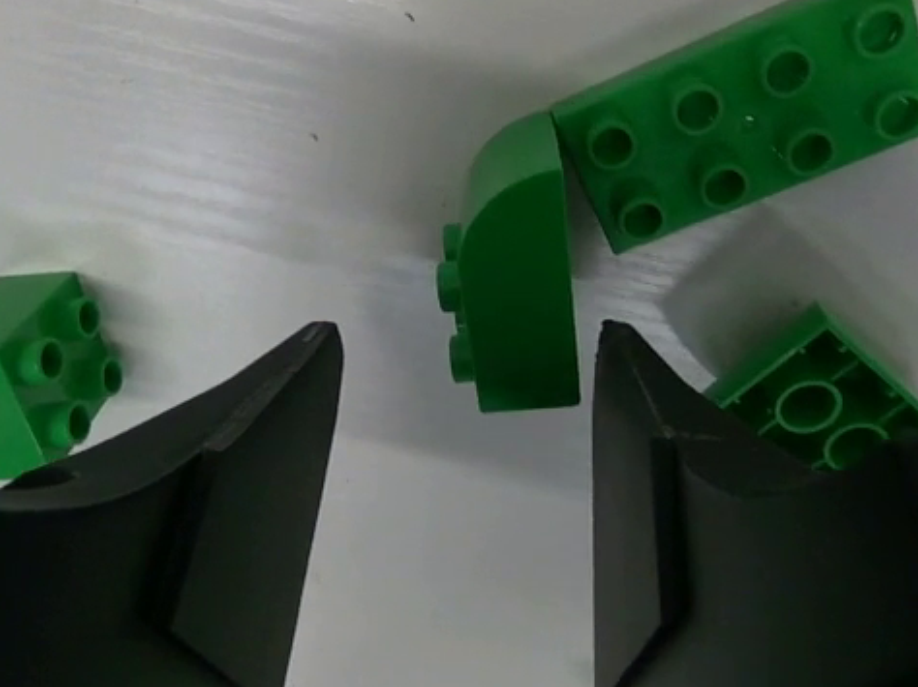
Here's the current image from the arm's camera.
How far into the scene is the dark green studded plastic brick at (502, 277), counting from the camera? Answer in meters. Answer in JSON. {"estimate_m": 0.128}
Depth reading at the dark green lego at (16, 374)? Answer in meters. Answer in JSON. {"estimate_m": 0.146}
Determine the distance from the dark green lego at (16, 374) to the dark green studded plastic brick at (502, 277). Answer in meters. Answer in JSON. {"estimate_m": 0.097}
